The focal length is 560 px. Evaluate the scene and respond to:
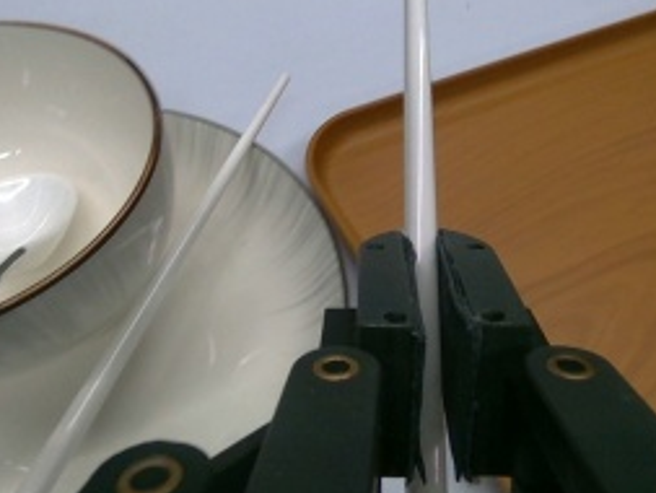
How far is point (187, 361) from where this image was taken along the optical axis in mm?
190

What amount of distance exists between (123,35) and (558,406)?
11.80 inches

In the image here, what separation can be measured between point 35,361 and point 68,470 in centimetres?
4.3

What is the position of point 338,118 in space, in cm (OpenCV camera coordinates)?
(0.5, -5.6, 24.6)

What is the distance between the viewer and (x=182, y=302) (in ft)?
0.663

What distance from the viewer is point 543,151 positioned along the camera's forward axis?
0.252 metres

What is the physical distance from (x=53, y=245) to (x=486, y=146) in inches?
7.08

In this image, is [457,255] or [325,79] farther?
[325,79]

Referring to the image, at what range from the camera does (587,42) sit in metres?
0.289

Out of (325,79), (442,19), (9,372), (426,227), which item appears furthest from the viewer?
(442,19)

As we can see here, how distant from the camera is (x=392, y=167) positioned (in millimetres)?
244

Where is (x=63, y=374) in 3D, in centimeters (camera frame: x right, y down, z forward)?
(-8.5, 4.1, 18.7)

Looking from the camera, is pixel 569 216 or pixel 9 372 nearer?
pixel 9 372

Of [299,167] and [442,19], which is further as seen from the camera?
[442,19]

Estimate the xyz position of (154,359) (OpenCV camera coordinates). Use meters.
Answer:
(-0.057, 0.037, 0.190)

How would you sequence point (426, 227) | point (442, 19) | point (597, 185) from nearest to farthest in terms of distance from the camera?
point (426, 227) → point (597, 185) → point (442, 19)

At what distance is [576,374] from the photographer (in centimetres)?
6.8

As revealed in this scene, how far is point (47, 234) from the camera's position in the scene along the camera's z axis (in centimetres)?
19.6

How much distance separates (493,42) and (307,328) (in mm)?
203

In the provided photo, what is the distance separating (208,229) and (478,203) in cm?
11.0

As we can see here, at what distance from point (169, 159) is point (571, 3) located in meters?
0.273

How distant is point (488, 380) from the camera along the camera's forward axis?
0.076m

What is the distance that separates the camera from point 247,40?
29.9 centimetres
